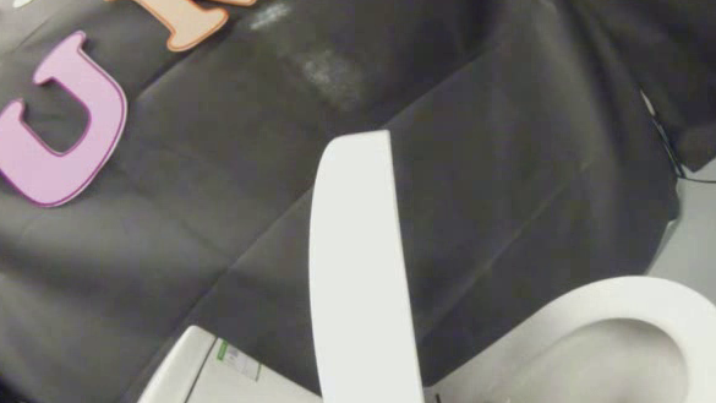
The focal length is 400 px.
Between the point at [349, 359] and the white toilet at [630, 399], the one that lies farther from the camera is the white toilet at [630, 399].
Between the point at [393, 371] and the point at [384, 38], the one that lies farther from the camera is the point at [384, 38].
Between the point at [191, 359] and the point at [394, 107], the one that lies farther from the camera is the point at [394, 107].
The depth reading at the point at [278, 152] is 664 mm.
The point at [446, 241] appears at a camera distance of 718 mm.
